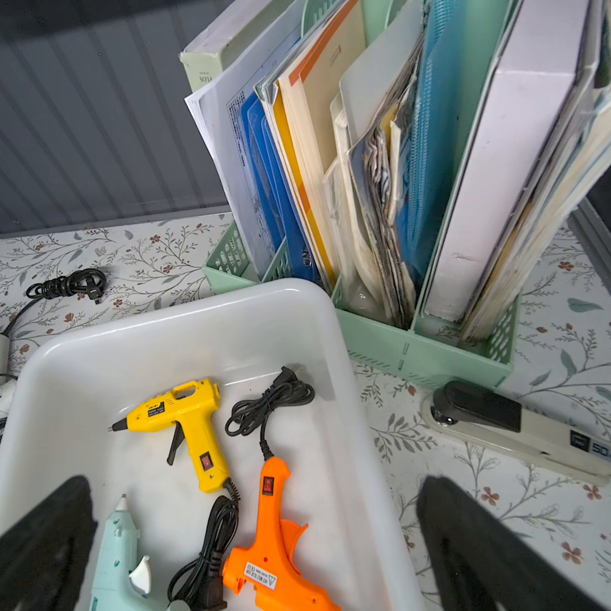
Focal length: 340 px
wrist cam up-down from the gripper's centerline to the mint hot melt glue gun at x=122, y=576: down: 25.6 cm
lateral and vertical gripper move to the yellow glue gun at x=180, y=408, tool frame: left: 9.4 cm, down: 18.6 cm
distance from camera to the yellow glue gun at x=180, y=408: 38.5 cm
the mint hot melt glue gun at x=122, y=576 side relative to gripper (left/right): left
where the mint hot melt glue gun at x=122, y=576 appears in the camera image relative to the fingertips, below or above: below
